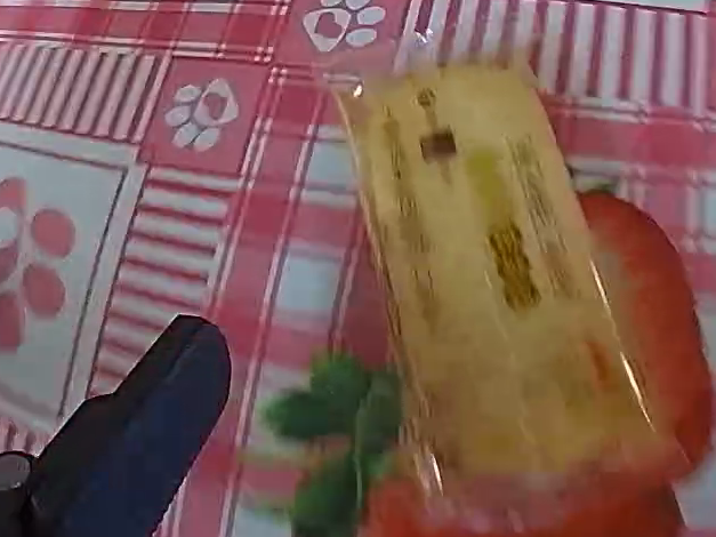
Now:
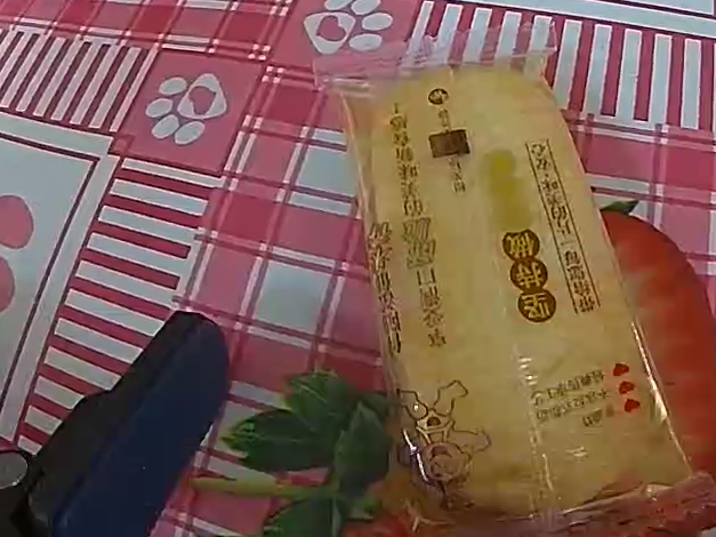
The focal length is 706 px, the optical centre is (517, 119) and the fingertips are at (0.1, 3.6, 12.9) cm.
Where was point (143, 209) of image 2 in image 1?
[171, 214]
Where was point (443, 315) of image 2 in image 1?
[436, 304]
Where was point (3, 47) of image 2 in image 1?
[26, 62]
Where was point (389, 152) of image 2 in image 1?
[384, 153]
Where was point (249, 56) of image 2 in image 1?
[254, 58]
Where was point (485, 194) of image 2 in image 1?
[471, 192]
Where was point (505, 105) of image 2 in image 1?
[489, 102]
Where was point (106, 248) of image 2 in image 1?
[142, 253]
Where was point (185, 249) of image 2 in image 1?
[211, 249]
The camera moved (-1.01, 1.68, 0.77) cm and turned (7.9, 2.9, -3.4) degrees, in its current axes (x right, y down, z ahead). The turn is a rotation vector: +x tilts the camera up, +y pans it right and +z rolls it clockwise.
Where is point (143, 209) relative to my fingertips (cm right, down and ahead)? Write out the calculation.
In image 1: (171, 214)
Lens distortion: significant, but it mostly cancels in the depth
Without the rotation = (171, 214) rotated by (-7.9, -2.9, 3.4) degrees = (107, 296)
Disparity in y = 296 - 209 = 87 px
Pixels from centre = 296 - 119 = 177 px
Depth = (focal length * move down - pixels from centre * move ahead) / disparity = (706 * 1.68 - 177 * 0.77) / 87 = (1186.08 - 136.29) / 87 = 1049.79 / 87 = 12.1 cm
Right of the camera ≈ -7.2 cm
Down from the camera ≈ 1.7 cm
Offset = (right, down, depth) - fingertips = (-7.2, 1.7, 12.1) - (0.1, 3.6, 12.9) = (-7.3, -1.9, -0.8) cm
Between the fingers? no
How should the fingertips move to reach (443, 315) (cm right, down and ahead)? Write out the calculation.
In image 1: (436, 304)
Lens distortion: small
Without the rotation = (436, 304) rotated by (-7.9, -2.9, 3.4) degrees = (380, 408)
Disparity in y = 408 - 315 = 93 px
Pixels from centre = 408 - 119 = 289 px
Depth = (focal length * move down - pixels from centre * move ahead) / disparity = (706 * 1.68 - 289 * 0.77) / 93 = (1186.08 - 222.53) / 93 = 963.55 / 93 = 10.4 cm
Right of the camera = (x - centre x) * depth / focal length = (443 - 517) * 10.4 / 706 = -1.1 cm
Down from the camera = (y - centre y) * depth / focal length = (315 - 119) * 10.4 / 706 = 2.9 cm
Offset = (right, down, depth) - fingertips = (-1.1, 2.9, 10.4) - (0.1, 3.6, 12.9) = (-1.2, -0.7, -2.5) cm
Between the fingers? maybe
